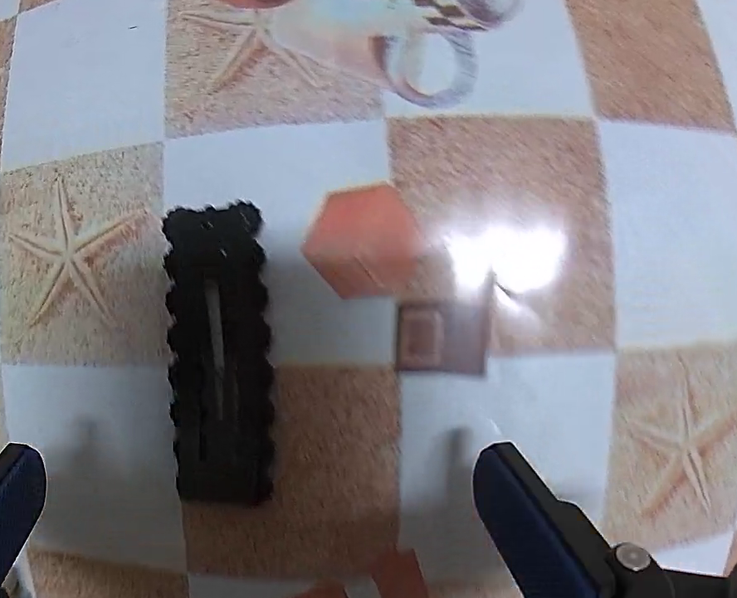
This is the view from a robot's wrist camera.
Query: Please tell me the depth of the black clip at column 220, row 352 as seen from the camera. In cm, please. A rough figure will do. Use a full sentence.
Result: The z-distance from the camera to the black clip at column 220, row 352 is 13 cm.
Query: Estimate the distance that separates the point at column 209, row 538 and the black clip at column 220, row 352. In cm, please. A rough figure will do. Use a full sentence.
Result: The vector from the point at column 209, row 538 to the black clip at column 220, row 352 has a length of 6 cm.
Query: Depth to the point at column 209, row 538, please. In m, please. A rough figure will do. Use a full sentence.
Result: The distance from the camera to the point at column 209, row 538 is 0.14 m.
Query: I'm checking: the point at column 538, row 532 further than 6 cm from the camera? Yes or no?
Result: Yes.
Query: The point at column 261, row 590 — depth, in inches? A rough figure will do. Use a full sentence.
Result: In this image, the depth of the point at column 261, row 590 is roughly 5 in.
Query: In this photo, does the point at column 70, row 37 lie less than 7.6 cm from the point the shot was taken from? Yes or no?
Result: No.
